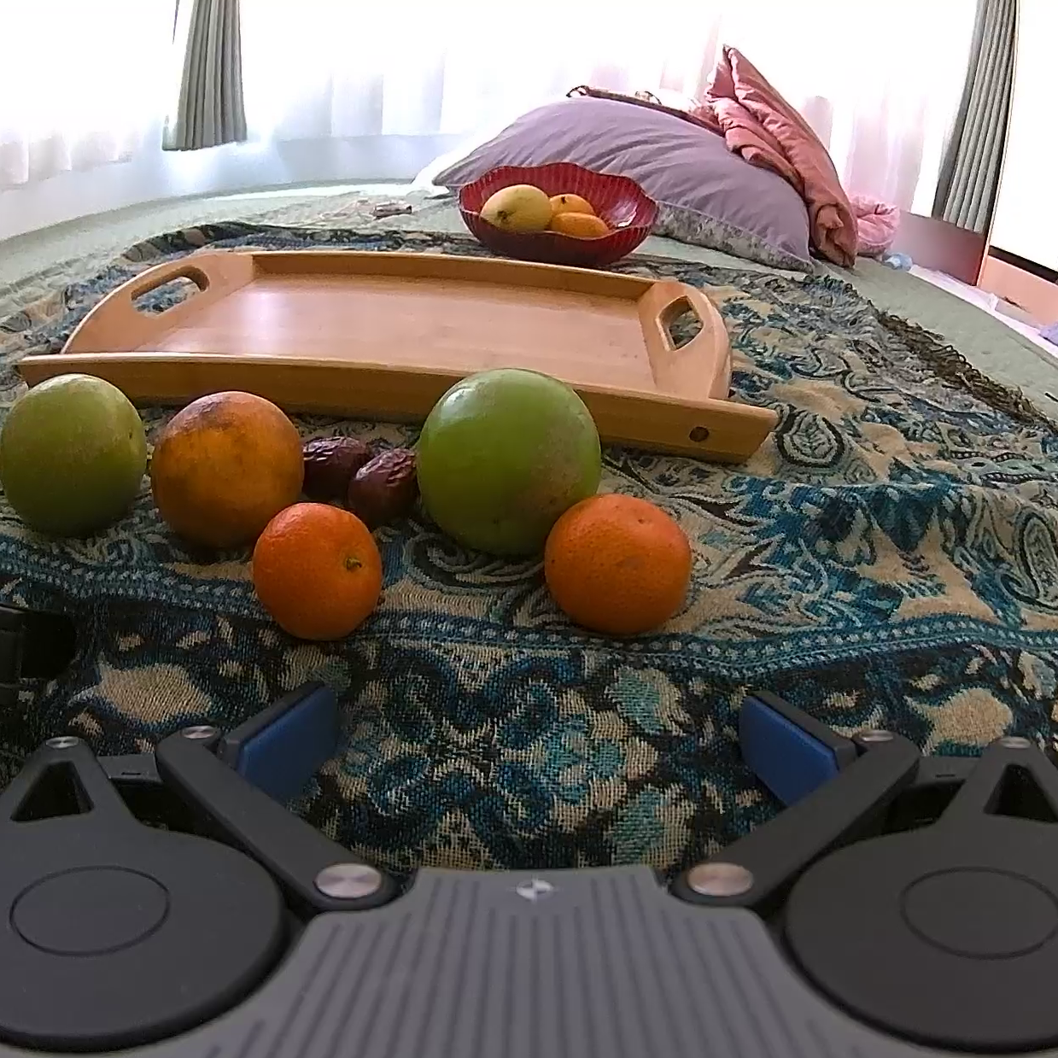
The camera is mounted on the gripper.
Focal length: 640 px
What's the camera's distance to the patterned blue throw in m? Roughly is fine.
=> 0.21 m
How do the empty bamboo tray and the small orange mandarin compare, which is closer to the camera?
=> the small orange mandarin
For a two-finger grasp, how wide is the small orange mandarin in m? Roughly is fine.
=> 0.04 m
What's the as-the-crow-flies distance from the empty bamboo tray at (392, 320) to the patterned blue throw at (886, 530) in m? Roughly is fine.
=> 0.29 m
